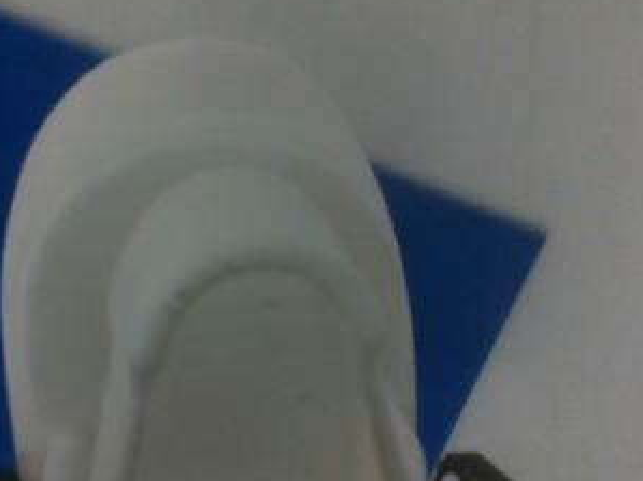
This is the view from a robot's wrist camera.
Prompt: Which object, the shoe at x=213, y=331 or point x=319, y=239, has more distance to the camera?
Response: Point x=319, y=239.

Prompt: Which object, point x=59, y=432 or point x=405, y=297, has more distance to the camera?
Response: Point x=405, y=297.

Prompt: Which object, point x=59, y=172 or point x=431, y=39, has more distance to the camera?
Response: Point x=431, y=39.

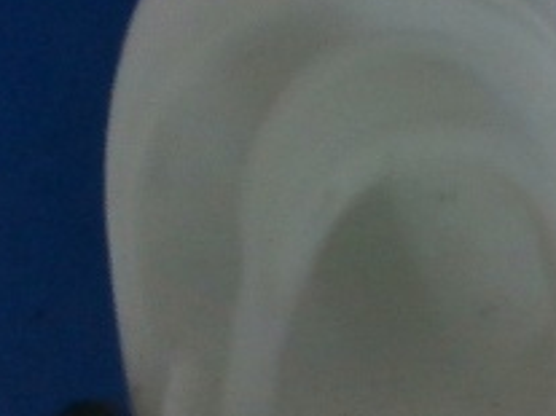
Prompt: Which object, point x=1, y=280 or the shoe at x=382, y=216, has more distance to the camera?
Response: Point x=1, y=280.

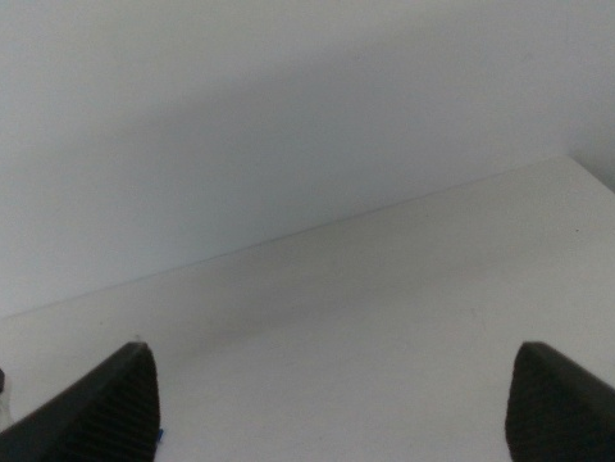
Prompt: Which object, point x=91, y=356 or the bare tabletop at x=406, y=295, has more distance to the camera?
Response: Point x=91, y=356.

